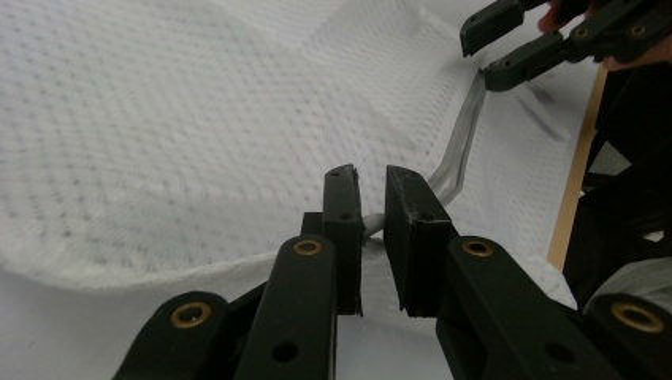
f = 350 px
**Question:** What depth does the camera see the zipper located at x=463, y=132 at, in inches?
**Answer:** Close to 8.4 inches.

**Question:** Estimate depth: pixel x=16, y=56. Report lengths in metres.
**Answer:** 0.149 metres.

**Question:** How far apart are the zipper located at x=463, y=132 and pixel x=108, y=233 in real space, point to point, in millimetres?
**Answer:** Just about 194 millimetres.

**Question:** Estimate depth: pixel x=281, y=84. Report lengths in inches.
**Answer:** The camera is 7.2 inches from pixel x=281, y=84.

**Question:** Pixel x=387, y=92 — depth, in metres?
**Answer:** About 0.211 metres.

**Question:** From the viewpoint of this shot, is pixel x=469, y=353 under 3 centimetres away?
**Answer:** no

